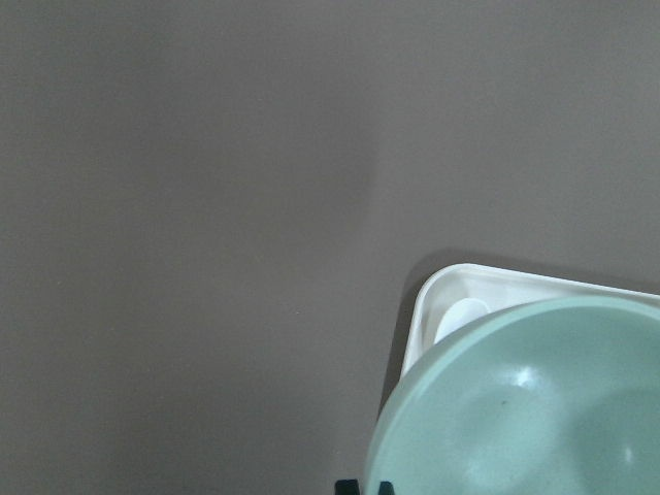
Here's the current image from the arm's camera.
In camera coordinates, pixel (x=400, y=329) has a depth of 34.3 cm.
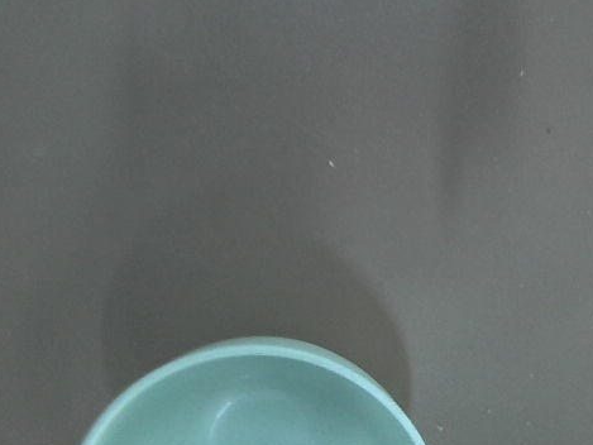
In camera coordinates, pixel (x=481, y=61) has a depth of 24.0 cm.
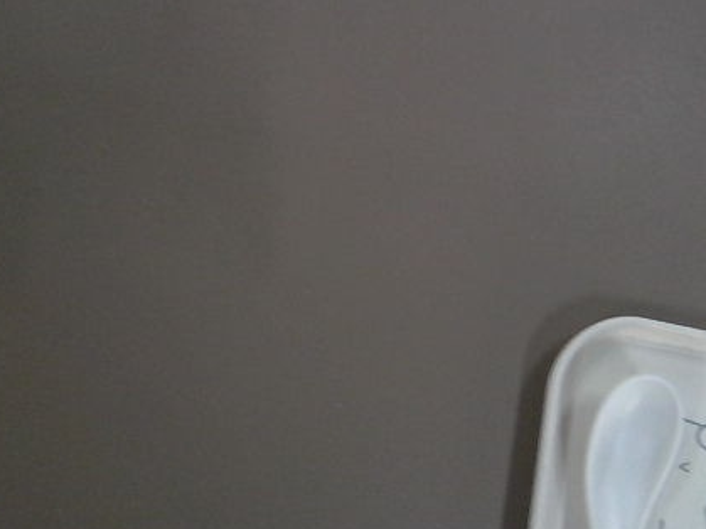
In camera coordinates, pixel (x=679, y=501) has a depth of 31.3 cm.
